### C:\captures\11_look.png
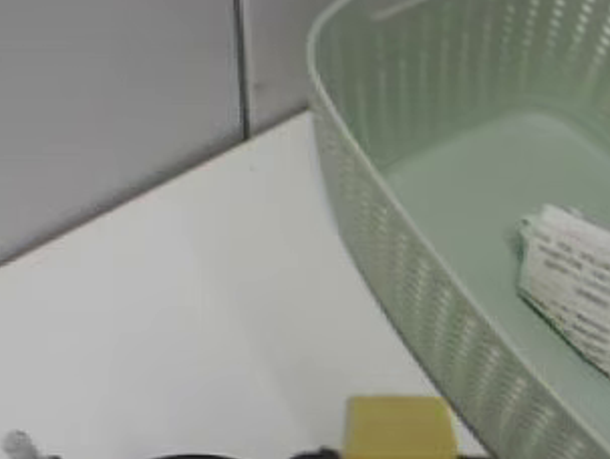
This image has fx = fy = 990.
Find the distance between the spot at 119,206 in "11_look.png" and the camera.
It's about 408 millimeters away.
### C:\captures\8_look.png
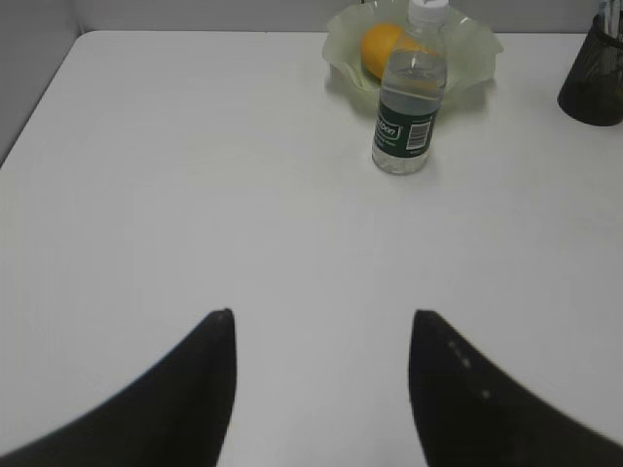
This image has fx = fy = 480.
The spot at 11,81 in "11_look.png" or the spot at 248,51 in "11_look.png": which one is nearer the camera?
The spot at 11,81 in "11_look.png" is the nearer one.
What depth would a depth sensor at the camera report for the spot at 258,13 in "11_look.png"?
Somewhere near 373 millimeters.
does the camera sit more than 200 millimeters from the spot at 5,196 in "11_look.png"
yes
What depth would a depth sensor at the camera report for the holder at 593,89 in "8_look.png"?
Maybe 543 millimeters.
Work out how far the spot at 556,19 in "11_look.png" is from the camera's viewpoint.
About 398 millimeters from the camera.
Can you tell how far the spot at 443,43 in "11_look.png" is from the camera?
It's 385 millimeters away.
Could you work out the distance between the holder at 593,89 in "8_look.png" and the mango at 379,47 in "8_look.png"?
Just about 246 millimeters.
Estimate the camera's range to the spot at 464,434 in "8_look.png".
82 millimeters, roughly.
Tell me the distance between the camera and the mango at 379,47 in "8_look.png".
The mango at 379,47 in "8_look.png" sits about 581 millimeters away.
